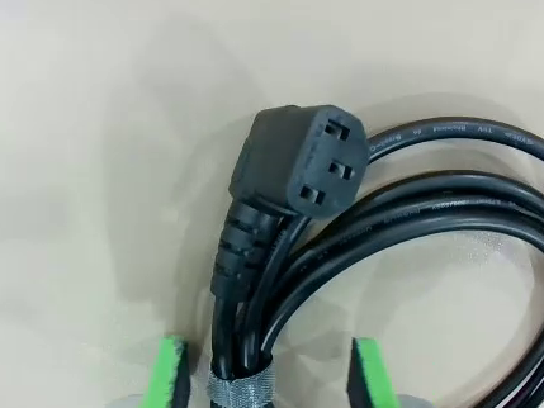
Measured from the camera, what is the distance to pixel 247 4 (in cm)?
11.2

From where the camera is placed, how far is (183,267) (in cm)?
13.5

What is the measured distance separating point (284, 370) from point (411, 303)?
0.162ft

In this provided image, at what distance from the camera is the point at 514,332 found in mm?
158

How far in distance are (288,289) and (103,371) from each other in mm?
74

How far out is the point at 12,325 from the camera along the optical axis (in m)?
0.135

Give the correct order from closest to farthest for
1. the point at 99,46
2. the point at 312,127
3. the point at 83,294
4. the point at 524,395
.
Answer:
the point at 312,127 < the point at 99,46 < the point at 83,294 < the point at 524,395

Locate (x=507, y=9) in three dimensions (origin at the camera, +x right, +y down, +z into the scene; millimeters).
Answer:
(71, -60, 118)

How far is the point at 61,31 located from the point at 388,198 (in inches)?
3.99

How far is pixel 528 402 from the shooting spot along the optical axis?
0.527 feet

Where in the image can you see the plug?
(303, 159)

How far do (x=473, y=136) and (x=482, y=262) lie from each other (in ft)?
0.158

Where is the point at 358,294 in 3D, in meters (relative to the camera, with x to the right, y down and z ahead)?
(0.028, 0.029, 0.144)

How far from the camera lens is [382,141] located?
121mm

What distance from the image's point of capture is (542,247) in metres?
0.132

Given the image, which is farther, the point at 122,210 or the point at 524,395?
the point at 524,395

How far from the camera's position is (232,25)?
114mm

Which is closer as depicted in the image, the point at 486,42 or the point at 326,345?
the point at 486,42
